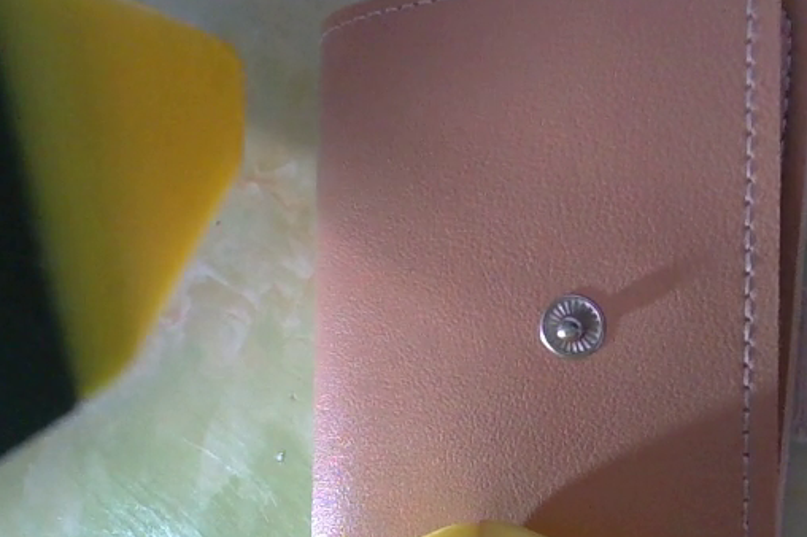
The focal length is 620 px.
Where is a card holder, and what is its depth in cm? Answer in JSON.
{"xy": [545, 213], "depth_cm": 8.8}
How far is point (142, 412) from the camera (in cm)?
15.2
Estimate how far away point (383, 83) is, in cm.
9.9
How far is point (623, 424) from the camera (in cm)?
8.5
